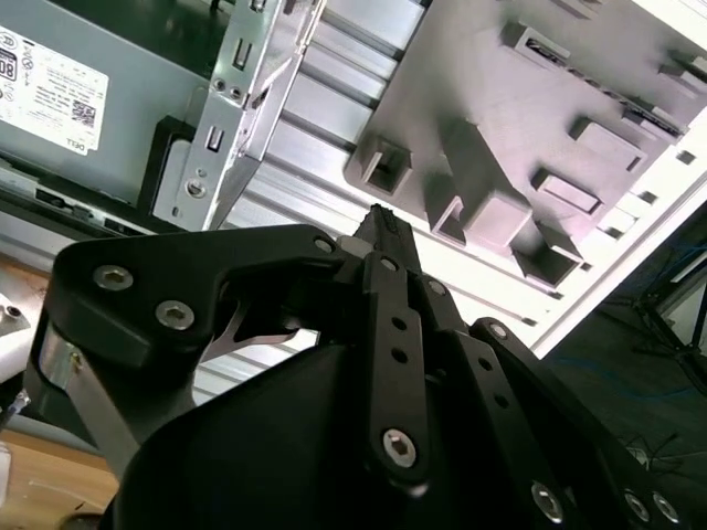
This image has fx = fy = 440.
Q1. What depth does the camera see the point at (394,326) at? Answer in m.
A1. 0.099

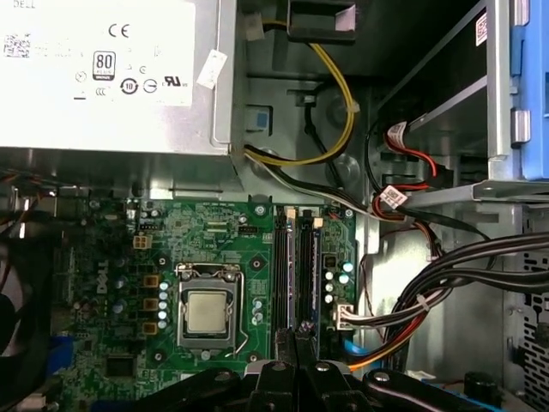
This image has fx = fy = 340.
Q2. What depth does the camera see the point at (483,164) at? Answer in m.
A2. 0.293

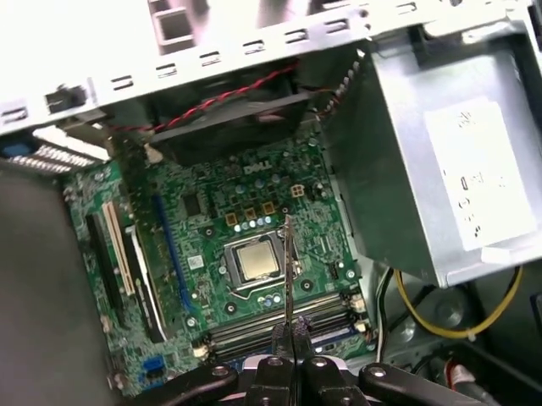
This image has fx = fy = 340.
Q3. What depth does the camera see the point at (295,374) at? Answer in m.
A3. 0.113

